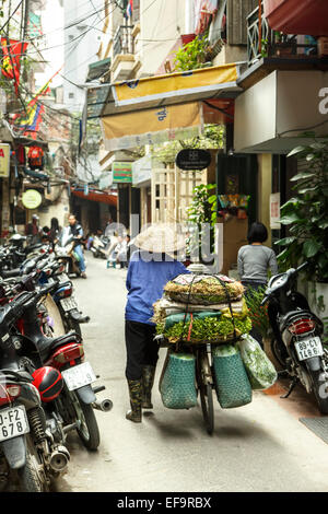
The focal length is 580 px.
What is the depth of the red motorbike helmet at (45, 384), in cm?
421.9
